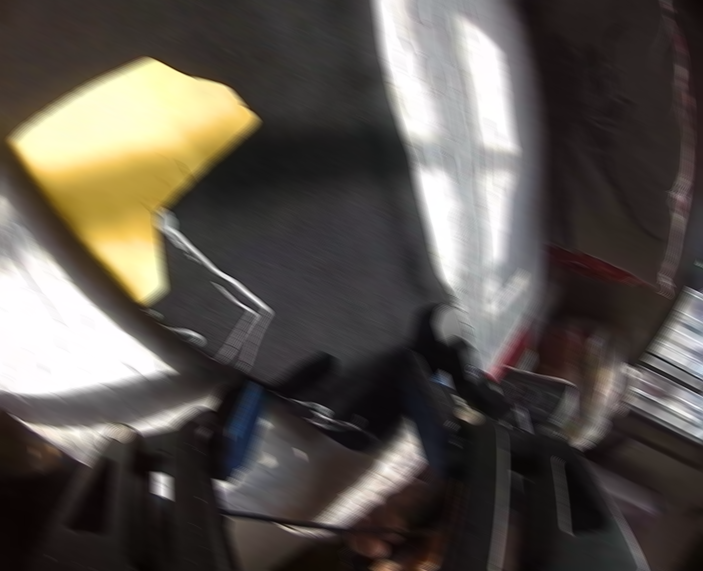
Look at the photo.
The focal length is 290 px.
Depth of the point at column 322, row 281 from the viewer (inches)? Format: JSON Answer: {"answer_in": 4.1}
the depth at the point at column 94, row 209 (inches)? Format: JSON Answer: {"answer_in": 1.9}
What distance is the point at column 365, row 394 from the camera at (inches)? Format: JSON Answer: {"answer_in": 5.4}
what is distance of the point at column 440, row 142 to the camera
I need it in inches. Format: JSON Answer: {"answer_in": 5.6}
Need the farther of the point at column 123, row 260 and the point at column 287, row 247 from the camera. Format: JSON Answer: {"answer": "point at column 287, row 247"}
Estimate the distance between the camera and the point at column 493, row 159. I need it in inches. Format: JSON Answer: {"answer_in": 7.5}
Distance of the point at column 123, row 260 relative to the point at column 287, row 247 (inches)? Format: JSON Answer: {"answer_in": 2.0}
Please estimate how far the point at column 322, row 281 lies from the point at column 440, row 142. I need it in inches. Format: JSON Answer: {"answer_in": 4.1}
